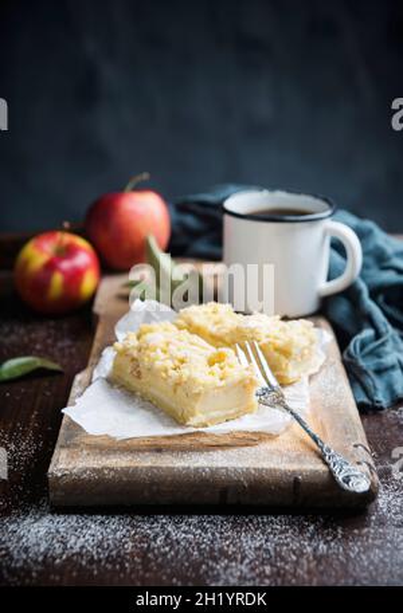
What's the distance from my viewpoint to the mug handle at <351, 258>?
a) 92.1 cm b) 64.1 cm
a) 92.1 cm
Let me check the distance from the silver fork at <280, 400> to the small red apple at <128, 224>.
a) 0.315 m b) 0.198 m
a) 0.315 m
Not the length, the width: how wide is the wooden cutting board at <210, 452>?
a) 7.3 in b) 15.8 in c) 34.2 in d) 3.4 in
a) 7.3 in
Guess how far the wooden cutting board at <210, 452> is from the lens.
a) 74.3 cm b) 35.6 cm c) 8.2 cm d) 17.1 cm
a) 74.3 cm
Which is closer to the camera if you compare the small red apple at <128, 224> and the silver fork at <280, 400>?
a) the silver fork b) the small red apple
a) the silver fork
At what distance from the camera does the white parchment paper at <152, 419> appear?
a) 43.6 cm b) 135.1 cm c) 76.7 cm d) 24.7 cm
c) 76.7 cm
